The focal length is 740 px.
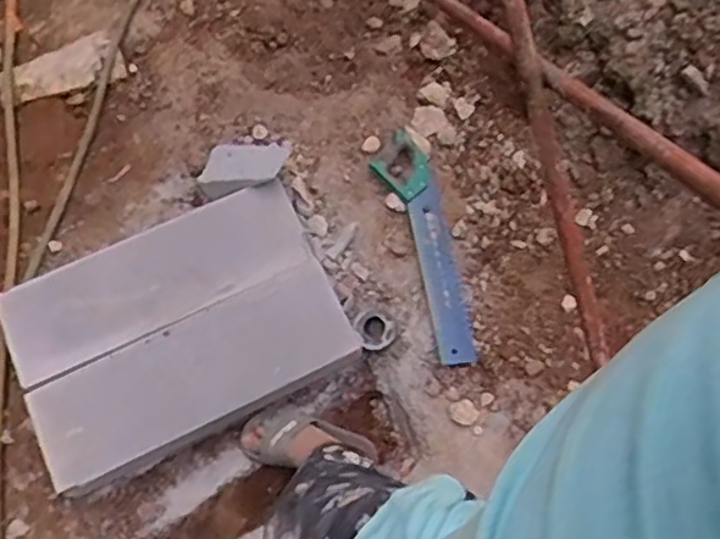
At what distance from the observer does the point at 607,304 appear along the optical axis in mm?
1373

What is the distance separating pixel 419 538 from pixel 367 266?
0.953 meters

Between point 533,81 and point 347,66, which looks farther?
point 347,66

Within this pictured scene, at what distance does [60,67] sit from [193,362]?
0.785 m

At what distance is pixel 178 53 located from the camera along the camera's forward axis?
5.557 ft

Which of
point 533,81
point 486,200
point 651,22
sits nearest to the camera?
point 533,81

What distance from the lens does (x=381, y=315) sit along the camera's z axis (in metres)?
1.427

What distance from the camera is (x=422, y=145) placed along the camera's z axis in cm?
158.1

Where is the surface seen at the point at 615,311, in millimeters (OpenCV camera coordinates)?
(473, 78, 1360)

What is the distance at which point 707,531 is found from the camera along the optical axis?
123 mm

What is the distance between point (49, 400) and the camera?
1.325m

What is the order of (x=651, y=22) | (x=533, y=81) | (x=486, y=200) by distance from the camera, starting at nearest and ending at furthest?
(x=533, y=81) → (x=651, y=22) → (x=486, y=200)

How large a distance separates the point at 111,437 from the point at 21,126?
0.771m

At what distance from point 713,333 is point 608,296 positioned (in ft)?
4.232

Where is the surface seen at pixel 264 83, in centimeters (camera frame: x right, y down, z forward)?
(-21.2, -41.2, 163.0)

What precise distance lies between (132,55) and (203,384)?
2.701 feet

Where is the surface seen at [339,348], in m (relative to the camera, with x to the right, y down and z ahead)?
(-0.039, 0.151, 1.409)

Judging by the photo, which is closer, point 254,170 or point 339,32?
point 254,170

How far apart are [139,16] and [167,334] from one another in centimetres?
82.9

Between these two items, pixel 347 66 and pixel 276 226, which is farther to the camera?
pixel 347 66

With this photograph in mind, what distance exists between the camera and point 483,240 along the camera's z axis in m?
1.491

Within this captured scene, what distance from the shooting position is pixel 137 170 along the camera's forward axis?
1598 mm

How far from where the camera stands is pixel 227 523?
53.59 inches
